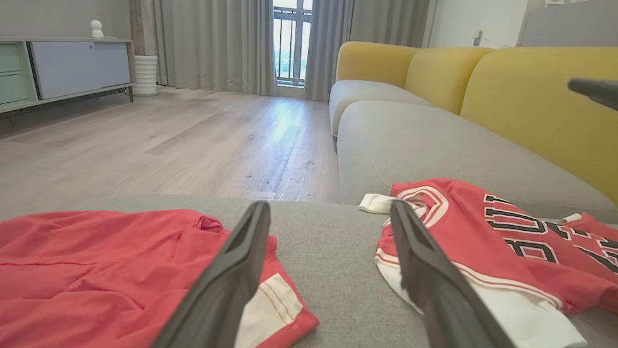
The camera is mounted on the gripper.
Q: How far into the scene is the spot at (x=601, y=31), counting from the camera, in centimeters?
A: About 109.2 centimeters
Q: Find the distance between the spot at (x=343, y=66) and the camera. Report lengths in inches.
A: About 106.5 inches
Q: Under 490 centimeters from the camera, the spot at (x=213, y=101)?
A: Yes
